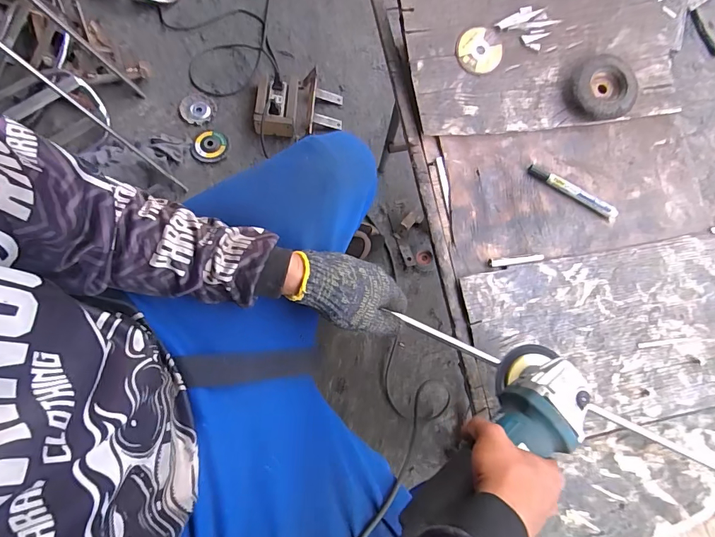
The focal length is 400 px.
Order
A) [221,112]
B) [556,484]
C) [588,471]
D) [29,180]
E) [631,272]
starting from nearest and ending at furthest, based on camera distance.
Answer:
1. [29,180]
2. [556,484]
3. [588,471]
4. [631,272]
5. [221,112]

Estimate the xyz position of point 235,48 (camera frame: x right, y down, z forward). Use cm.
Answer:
(-30.3, -54.7, 99.8)

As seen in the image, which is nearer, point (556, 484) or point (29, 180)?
point (29, 180)

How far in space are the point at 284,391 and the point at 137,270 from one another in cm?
19.7

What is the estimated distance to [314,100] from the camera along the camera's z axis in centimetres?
101.0

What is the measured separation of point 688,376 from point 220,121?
1.026 metres

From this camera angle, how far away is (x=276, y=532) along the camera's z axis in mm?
394

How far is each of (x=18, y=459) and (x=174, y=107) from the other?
968mm

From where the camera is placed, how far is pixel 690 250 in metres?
0.579

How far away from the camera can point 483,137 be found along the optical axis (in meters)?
0.590

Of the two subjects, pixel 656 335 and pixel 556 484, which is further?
pixel 656 335

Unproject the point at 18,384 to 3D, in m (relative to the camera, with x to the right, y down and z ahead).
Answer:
(-0.185, 0.063, 0.220)

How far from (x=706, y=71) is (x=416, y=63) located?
940 mm

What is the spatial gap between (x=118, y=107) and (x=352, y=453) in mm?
948

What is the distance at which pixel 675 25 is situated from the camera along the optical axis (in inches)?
39.10

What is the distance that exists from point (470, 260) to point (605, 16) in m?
0.418

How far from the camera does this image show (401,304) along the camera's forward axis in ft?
1.508

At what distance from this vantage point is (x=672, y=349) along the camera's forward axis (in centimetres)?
54.7

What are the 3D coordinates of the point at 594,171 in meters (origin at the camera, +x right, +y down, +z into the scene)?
(0.353, -0.144, 0.599)

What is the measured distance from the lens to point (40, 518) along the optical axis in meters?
0.207

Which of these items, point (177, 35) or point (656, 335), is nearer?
point (656, 335)

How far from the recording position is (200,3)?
3.396 ft

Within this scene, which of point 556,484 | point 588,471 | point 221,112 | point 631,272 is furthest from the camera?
point 221,112
